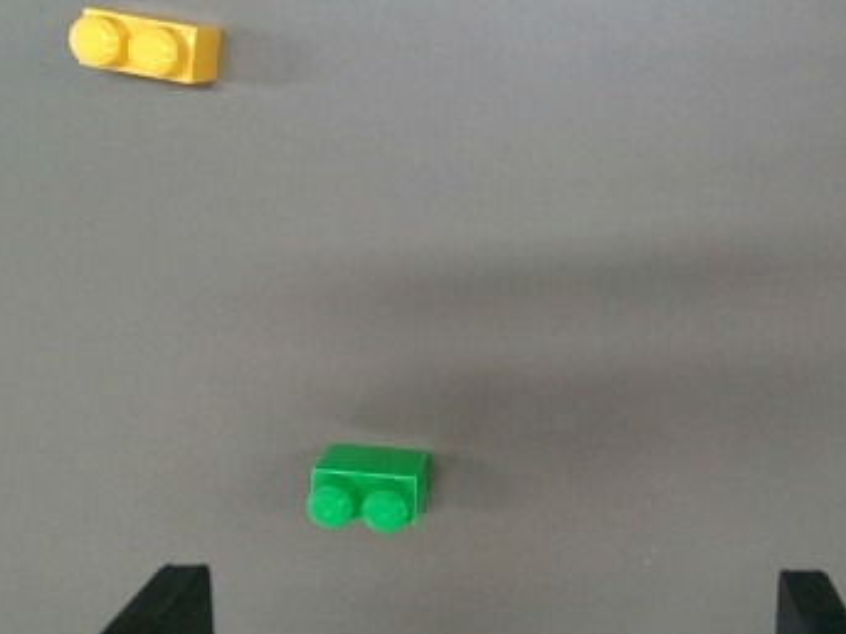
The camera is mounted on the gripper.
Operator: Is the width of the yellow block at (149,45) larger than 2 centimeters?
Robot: Yes
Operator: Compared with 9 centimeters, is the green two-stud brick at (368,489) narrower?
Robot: Yes
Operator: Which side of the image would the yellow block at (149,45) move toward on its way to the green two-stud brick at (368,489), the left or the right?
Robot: right
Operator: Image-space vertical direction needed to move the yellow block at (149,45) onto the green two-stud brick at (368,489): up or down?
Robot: down
